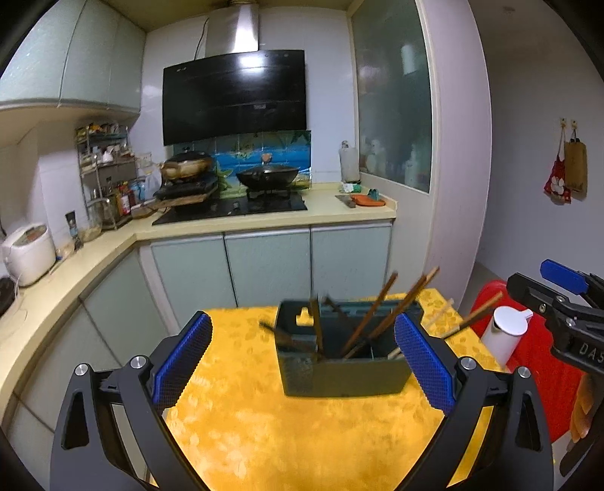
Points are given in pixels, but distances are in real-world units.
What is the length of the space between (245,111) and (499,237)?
2272 mm

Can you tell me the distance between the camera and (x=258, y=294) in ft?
3.502

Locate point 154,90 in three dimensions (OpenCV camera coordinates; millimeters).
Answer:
(-952, -1043, 1011)

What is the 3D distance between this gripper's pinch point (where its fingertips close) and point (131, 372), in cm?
9.5

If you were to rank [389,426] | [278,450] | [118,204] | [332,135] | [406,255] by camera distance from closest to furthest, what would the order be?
[278,450]
[389,426]
[406,255]
[118,204]
[332,135]

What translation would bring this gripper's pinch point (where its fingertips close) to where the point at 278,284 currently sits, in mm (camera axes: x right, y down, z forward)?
(-108, 118, 927)

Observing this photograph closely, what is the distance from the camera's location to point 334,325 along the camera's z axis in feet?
1.020

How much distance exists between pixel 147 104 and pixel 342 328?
1675 millimetres

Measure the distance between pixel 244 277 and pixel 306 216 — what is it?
390 millimetres

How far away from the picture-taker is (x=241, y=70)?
0.973 meters

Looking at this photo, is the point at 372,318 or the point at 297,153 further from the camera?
the point at 297,153

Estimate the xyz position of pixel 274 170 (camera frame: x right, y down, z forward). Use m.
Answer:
(-0.123, -0.360, 1.001)

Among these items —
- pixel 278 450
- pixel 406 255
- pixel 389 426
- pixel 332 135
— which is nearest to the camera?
pixel 278 450

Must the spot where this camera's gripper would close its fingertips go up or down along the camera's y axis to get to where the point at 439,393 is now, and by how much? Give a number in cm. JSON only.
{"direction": "down", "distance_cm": 1.7}

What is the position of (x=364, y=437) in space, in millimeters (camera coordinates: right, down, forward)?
(96, 286, 261)

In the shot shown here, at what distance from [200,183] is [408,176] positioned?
926 millimetres

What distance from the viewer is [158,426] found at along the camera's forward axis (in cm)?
4.1

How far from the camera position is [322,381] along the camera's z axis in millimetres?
312

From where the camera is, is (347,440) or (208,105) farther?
(208,105)

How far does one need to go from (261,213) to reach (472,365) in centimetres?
96.9

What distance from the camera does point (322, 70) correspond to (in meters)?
1.135

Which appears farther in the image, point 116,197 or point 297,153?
point 297,153

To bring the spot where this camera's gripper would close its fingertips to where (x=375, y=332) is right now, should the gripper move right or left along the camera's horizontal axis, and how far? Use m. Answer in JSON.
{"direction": "right", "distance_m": 0.104}

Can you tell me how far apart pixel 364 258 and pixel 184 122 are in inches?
47.97

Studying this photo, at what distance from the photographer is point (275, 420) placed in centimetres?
30.1

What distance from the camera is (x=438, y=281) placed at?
84.1 cm

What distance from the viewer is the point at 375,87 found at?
96.5 centimetres
